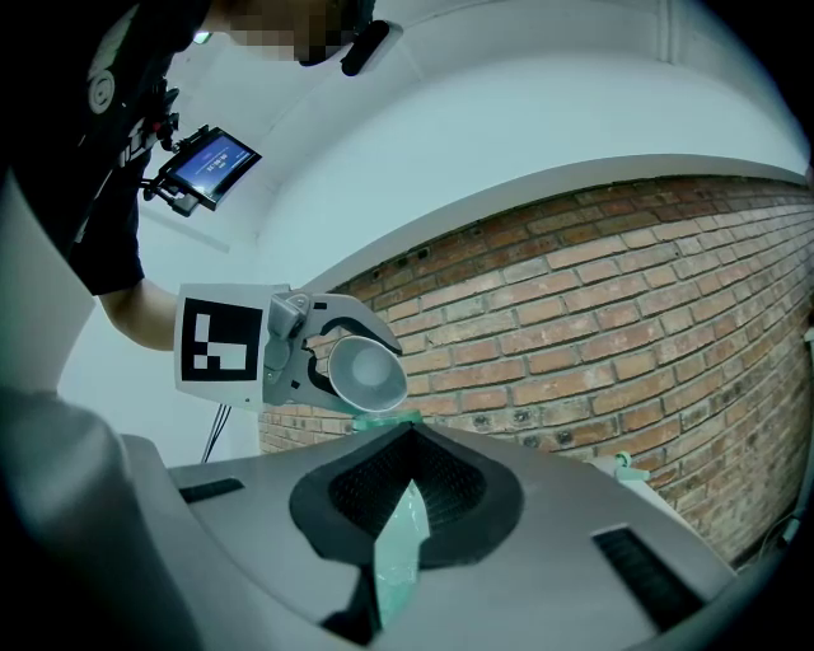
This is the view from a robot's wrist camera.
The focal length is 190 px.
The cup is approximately 9 cm in width.
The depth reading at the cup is 19 cm.
